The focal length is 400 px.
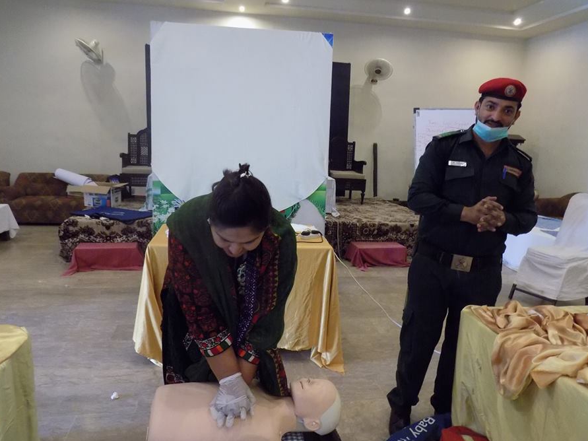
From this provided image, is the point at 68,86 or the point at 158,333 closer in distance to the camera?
the point at 158,333

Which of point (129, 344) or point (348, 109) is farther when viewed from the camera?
point (348, 109)

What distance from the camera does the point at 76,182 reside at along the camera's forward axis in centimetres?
504

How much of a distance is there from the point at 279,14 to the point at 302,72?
11.1 ft

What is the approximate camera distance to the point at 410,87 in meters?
6.05

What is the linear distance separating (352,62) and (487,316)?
5232 mm

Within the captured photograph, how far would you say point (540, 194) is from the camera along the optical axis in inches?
239

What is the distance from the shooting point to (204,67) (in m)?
2.53

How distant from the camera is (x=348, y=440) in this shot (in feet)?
5.29

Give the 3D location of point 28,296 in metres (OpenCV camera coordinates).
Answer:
(-1.92, 0.55, 2.86)

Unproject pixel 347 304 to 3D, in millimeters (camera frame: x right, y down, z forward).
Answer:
(404, 631, 3000)

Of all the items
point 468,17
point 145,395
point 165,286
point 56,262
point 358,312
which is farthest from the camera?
point 468,17

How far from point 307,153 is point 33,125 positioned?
4.61m

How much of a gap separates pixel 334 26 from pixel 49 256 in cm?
466

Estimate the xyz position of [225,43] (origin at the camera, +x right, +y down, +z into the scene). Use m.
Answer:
(-0.43, -1.12, 2.53)

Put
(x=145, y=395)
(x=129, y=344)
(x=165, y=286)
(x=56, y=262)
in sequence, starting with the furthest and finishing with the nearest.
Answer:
(x=56, y=262) → (x=129, y=344) → (x=145, y=395) → (x=165, y=286)

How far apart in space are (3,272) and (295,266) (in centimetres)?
330

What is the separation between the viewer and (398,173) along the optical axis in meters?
6.27

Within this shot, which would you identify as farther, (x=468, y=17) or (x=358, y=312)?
(x=468, y=17)

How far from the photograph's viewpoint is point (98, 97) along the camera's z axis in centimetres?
546

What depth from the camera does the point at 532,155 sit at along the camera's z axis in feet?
20.5

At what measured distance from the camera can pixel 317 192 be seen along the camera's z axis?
107 inches

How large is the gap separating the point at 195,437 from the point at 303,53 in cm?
234
